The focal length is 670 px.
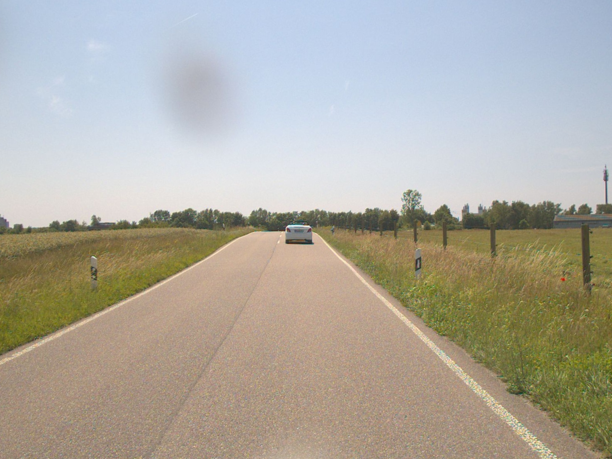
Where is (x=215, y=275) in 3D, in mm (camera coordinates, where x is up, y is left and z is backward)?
(-1296, 2647, -19753)

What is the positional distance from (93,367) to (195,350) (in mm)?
1245

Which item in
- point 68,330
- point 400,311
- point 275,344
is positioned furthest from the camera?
point 400,311

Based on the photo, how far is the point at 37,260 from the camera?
25260mm

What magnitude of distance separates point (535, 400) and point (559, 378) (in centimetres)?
28

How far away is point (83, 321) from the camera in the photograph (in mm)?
11472

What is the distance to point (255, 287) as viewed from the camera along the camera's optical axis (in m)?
15.8

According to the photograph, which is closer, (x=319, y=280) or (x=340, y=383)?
(x=340, y=383)

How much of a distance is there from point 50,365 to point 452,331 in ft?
17.1

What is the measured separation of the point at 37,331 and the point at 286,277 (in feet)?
29.4

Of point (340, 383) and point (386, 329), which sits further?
point (386, 329)

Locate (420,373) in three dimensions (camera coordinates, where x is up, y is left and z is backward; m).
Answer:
(-1.43, -1.20, -6.98)

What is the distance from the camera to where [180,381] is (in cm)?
655

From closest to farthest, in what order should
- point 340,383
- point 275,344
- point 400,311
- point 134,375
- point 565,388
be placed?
point 565,388 < point 340,383 < point 134,375 < point 275,344 < point 400,311

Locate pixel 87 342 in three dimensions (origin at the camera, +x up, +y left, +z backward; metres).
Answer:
(-1.49, 3.04, -9.37)

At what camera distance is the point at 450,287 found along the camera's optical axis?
11.6 m

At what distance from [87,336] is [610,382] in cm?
705

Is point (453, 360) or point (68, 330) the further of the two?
point (68, 330)

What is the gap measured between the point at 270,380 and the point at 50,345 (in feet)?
13.7

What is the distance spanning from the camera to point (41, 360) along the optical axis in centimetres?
806

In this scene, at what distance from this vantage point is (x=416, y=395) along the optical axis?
5940mm

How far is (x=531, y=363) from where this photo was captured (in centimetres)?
640

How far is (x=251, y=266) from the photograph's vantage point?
2265cm
